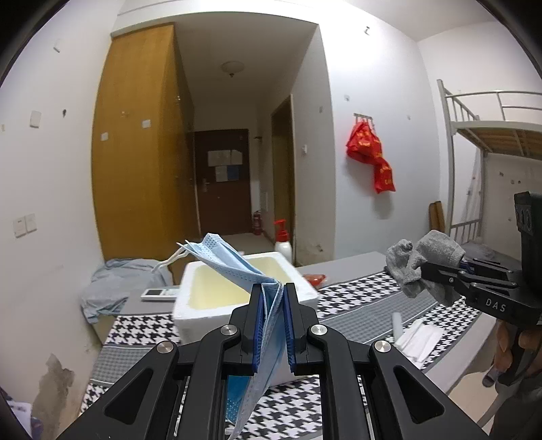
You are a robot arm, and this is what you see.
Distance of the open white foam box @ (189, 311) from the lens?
0.7 ft
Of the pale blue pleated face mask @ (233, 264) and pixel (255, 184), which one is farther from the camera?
pixel (255, 184)
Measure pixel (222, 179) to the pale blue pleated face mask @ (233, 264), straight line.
12.8 ft
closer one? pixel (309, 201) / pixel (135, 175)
pixel (135, 175)
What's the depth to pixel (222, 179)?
12.4 ft
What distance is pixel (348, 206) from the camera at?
5.1 ft
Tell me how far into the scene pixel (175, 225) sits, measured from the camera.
5.8 ft
